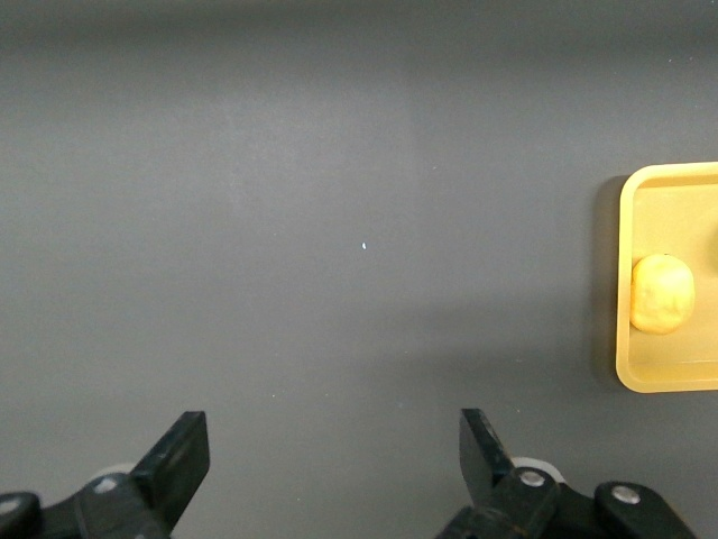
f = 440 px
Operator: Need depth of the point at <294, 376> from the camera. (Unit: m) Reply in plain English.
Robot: Roughly 0.542m from the viewpoint.
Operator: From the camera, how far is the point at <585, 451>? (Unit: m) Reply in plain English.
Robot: Somewhere near 0.551m.
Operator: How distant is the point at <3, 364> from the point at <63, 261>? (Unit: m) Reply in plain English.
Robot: About 0.157m apart.
